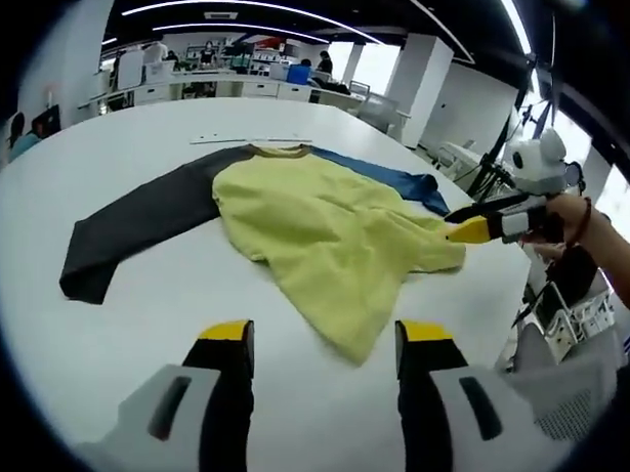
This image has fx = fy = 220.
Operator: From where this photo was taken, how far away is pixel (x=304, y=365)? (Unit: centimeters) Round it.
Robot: 14 cm
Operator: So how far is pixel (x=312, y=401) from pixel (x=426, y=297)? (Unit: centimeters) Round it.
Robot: 17 cm
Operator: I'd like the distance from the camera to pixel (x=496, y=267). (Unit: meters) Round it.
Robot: 0.30 m
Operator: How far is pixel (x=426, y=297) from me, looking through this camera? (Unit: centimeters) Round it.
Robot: 22 cm
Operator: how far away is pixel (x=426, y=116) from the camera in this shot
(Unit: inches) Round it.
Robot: 139 in
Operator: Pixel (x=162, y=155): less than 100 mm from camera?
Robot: no
